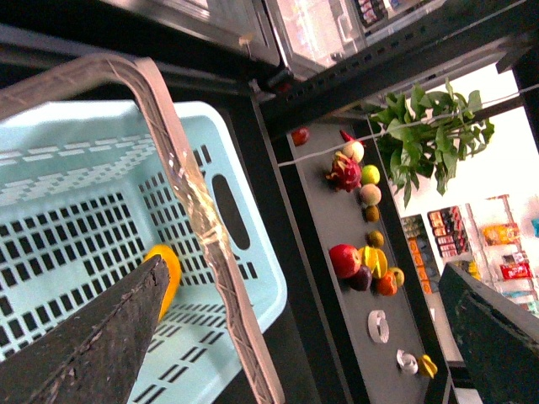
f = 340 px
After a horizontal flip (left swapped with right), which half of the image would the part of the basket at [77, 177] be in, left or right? right
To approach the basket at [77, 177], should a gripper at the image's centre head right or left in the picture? left
